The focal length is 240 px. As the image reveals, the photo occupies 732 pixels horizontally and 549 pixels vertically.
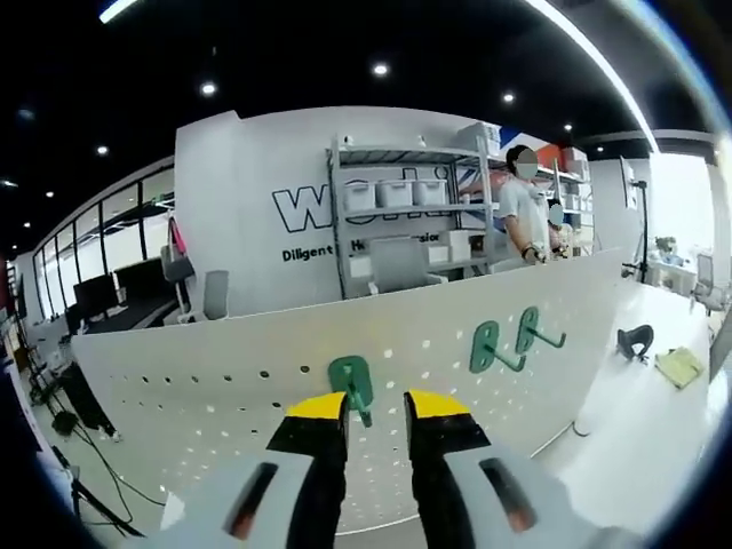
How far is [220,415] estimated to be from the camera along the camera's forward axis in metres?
0.126

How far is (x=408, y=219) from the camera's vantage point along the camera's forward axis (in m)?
2.640

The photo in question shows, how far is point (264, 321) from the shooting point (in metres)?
0.122

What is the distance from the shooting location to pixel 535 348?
0.189 meters

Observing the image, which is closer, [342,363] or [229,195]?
[342,363]

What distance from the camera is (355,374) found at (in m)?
0.142

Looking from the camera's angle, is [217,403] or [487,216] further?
[487,216]

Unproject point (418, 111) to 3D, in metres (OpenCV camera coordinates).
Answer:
(0.567, -2.085, 2.428)

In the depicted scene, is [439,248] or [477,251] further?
[477,251]

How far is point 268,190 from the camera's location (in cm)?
218.5

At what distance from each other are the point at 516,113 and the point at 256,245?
4001 mm

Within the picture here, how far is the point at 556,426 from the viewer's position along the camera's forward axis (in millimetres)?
281

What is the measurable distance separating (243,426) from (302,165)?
255.3 centimetres

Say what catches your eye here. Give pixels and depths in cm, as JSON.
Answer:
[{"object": "pegboard", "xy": [229, 383], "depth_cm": 12.4}, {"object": "green hook", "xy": [350, 382], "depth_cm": 14.3}]

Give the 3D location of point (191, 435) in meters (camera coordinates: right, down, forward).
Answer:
(-0.146, 0.125, 0.123)

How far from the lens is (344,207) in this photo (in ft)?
6.375

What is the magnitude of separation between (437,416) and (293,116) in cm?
286.0

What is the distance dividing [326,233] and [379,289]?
838 millimetres
